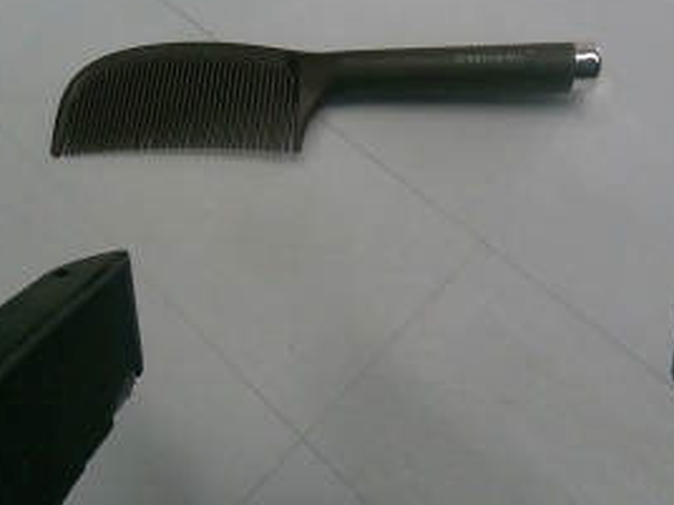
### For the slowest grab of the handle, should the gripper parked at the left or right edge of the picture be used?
left

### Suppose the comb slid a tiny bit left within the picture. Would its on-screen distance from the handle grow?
yes

